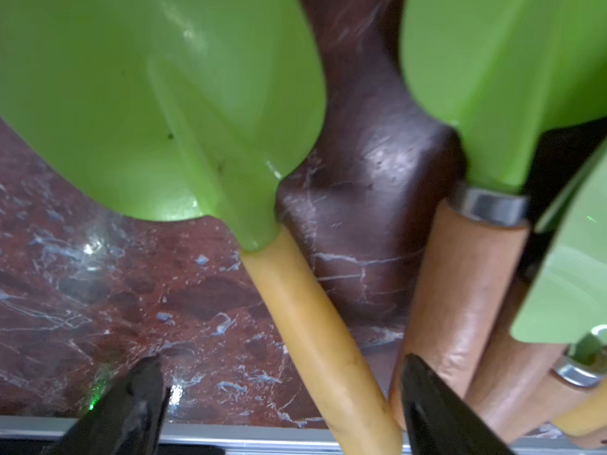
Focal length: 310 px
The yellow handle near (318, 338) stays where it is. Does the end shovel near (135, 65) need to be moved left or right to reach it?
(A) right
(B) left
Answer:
A
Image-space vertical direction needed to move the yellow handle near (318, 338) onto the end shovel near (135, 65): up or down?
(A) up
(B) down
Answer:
A
